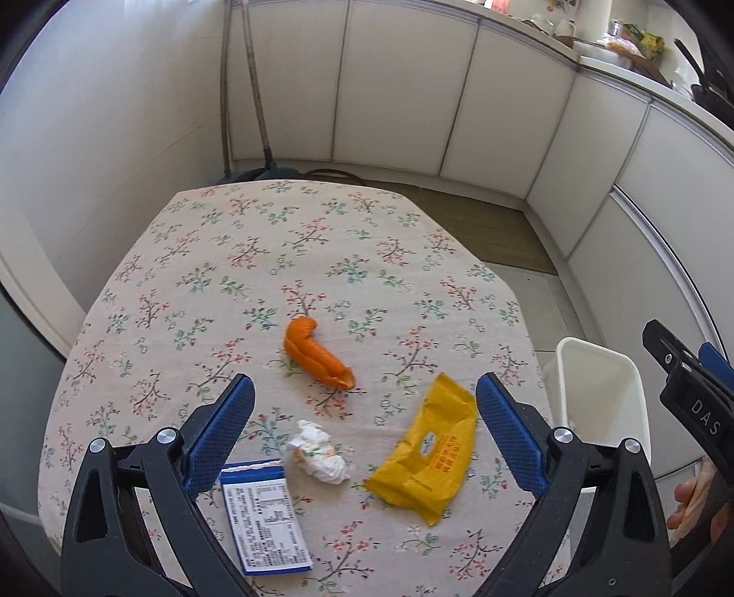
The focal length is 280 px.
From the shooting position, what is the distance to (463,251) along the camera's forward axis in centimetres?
43.7

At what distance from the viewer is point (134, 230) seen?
47.6 cm

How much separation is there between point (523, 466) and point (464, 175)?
109.6cm

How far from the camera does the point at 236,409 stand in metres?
0.090

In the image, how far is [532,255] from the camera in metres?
0.898

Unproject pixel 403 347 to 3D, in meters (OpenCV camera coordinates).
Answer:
(0.040, 0.051, 0.300)

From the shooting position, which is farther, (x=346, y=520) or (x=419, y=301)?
(x=419, y=301)

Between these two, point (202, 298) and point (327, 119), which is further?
point (327, 119)

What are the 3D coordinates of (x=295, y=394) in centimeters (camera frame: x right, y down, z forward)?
(-6.8, 8.9, 25.3)

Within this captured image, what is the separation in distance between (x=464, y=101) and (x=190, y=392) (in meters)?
1.038

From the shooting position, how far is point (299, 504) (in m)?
0.189

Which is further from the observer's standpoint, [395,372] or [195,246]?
[195,246]

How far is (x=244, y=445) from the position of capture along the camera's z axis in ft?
0.700

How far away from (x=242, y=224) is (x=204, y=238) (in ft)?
0.202

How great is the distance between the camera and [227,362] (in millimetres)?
261

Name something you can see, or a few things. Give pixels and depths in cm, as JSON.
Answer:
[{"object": "floral tablecloth", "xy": [274, 258], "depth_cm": 35.2}, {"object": "yellow wrapper", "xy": [426, 452], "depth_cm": 21.7}, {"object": "blue-edged printed carton", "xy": [265, 519], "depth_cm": 16.1}, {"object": "crumpled tissue", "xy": [318, 456], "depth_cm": 19.7}, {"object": "orange peel", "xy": [313, 352], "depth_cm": 25.6}]

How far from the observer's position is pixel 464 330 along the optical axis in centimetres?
32.5

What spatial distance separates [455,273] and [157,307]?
15.95 inches
